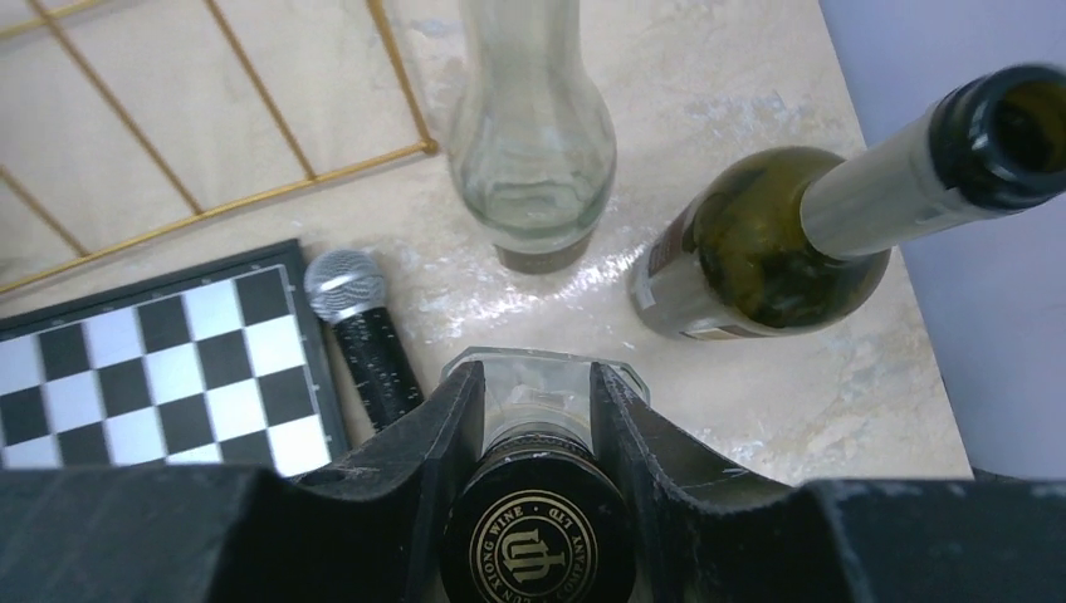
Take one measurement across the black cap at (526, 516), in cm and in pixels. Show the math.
Real size ≈ 3.1 cm
Endpoints: (450, 516), (627, 516)
Size in pixels = 627 - 450 = 177 px
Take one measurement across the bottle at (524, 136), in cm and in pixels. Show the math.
Real size ≈ 6.7 cm
Endpoints: (450, 136), (614, 136)
Size in pixels = 614 - 450 = 164 px
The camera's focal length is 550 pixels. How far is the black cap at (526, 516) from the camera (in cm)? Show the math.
Depth = focal length * real size / size in pixels = 550 * 3.1 / 177 = 9.6 cm
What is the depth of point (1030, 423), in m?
0.358
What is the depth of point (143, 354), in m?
0.373
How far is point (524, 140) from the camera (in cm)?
19.6
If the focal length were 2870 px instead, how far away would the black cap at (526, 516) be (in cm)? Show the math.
Depth = focal length * real size / size in pixels = 2870 * 3.1 / 177 = 50.3 cm
